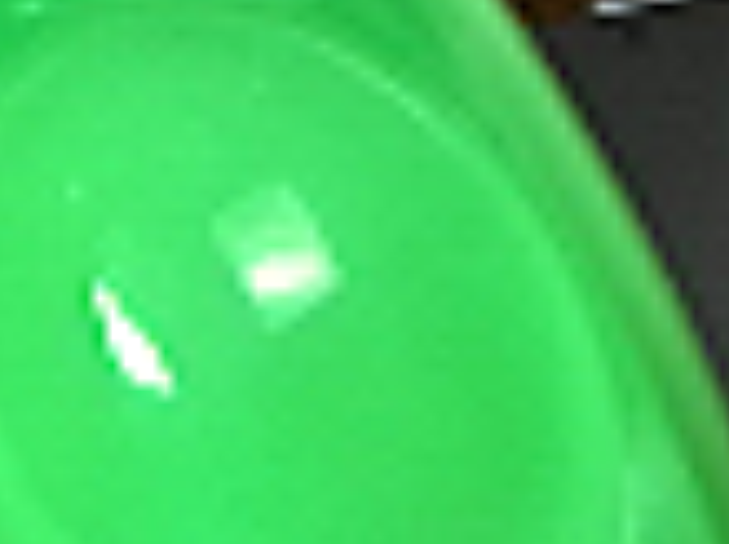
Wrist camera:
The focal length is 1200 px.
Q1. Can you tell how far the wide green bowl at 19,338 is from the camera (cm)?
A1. 17.8 cm

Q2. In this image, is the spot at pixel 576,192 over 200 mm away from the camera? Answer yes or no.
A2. no

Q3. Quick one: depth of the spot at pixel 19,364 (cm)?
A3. 17.9 cm

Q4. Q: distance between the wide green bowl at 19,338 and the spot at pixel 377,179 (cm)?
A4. 6.1 cm

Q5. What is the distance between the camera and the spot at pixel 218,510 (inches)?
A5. 6.7 in

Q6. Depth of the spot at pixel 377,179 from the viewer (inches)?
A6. 6.1 in

